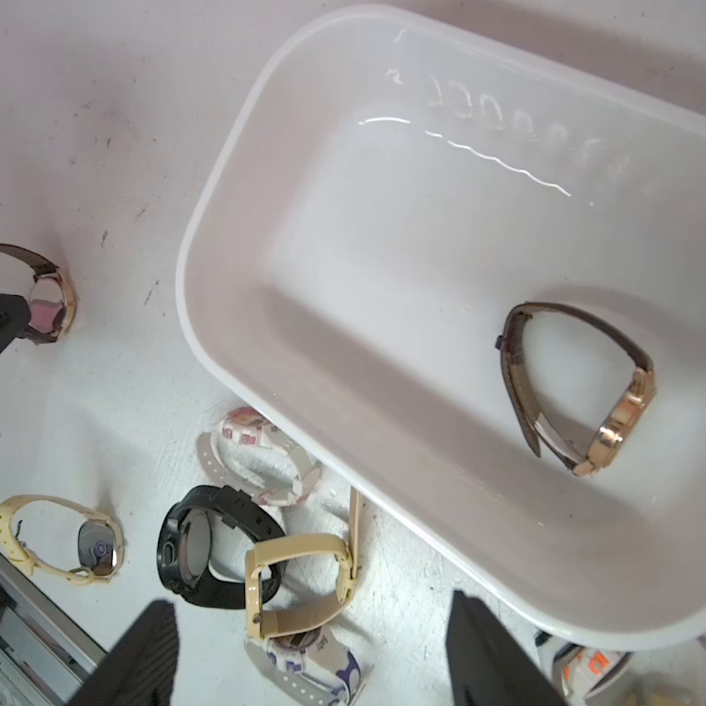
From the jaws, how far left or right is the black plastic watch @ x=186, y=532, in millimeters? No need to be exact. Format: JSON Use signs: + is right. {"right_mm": -77}
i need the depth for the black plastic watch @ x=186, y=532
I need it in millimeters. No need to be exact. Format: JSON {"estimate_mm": 263}
